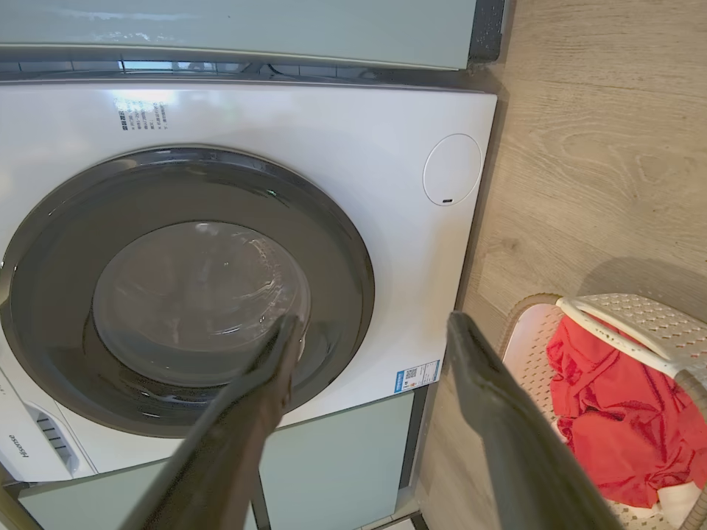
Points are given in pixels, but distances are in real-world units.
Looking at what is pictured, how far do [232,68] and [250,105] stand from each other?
0.052 m

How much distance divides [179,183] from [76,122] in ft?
0.407

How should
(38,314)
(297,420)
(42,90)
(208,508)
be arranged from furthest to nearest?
1. (297,420)
2. (38,314)
3. (42,90)
4. (208,508)

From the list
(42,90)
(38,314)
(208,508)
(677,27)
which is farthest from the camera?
(38,314)

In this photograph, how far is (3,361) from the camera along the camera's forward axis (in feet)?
1.627

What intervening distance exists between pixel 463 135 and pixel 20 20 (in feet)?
1.808

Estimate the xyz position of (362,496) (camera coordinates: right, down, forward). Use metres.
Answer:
(0.023, 0.630, 0.976)

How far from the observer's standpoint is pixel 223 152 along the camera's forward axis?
1.400 feet

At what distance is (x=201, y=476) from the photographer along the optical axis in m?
0.066

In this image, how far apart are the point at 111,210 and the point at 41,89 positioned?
0.140 metres

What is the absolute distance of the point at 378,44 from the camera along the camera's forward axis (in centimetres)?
47.3

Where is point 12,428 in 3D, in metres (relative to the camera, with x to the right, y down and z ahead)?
(-0.518, 0.249, 0.542)

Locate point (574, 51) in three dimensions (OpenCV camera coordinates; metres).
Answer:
(0.286, -0.278, 0.447)

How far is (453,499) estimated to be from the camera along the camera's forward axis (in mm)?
916

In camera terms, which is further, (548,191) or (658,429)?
(548,191)

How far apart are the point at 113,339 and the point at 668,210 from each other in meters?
0.732

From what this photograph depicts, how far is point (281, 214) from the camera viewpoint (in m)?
0.491

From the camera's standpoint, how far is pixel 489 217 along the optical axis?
64.3 centimetres

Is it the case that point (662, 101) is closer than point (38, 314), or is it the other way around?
point (662, 101)

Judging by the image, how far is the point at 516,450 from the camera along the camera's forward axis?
0.066m

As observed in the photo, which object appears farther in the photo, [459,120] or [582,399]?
[459,120]

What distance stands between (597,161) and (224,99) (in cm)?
46.7

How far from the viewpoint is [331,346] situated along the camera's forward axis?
2.075 feet
